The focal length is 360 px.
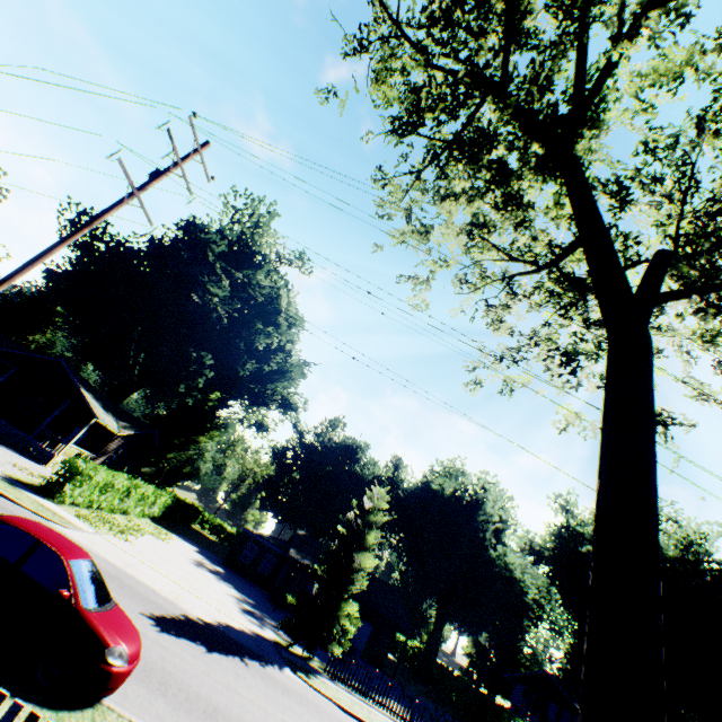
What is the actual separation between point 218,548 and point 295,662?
31.0 meters

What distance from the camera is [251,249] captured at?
3872 centimetres

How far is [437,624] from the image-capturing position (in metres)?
40.5

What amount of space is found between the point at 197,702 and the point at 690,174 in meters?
17.2

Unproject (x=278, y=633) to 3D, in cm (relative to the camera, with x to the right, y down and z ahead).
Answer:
(-455, 1495, 1981)

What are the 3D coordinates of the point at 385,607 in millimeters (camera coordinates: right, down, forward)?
(1986, 20186, 29562)

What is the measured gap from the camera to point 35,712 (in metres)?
3.58

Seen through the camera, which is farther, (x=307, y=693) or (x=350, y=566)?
(x=350, y=566)

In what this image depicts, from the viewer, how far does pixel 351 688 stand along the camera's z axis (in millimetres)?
17250

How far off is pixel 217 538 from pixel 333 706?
157 feet

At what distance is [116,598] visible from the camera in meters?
11.4

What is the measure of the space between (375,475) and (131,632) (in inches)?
1861

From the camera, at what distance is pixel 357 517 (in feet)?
68.9

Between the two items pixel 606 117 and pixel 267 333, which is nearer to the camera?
pixel 606 117

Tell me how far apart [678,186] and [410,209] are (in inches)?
364

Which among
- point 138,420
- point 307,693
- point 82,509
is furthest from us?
point 138,420

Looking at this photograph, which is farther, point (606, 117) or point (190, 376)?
point (190, 376)

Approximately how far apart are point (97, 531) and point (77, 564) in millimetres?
13114

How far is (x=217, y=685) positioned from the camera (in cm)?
987

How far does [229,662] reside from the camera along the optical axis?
1184 cm

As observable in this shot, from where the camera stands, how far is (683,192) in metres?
9.37

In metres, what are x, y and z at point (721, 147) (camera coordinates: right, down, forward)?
(7.96, -4.72, 7.98)

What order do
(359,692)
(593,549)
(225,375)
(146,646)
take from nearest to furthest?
(593,549) < (146,646) < (359,692) < (225,375)
